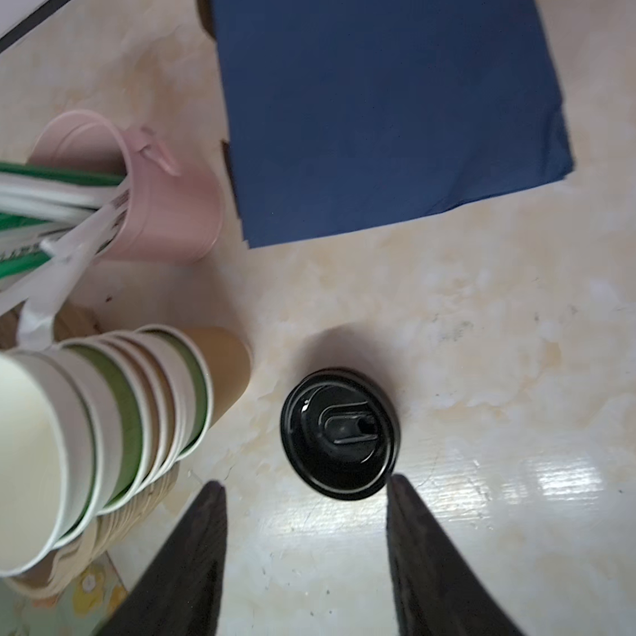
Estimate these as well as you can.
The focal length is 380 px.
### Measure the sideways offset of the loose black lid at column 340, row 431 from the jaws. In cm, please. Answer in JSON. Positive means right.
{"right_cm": 2.5}

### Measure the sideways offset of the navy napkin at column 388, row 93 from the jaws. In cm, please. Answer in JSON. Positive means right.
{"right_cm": 5.0}

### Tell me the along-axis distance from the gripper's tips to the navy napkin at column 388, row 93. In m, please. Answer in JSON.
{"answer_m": 0.204}

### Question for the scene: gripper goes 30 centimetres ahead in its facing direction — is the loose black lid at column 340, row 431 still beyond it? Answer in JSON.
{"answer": false}

